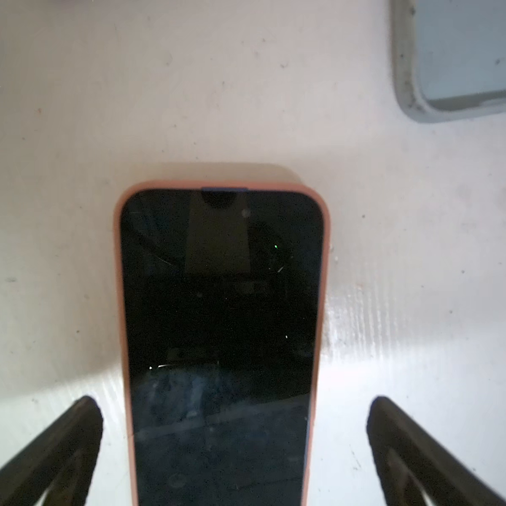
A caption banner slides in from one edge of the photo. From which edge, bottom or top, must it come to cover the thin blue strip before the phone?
top
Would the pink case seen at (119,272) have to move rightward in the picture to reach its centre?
yes
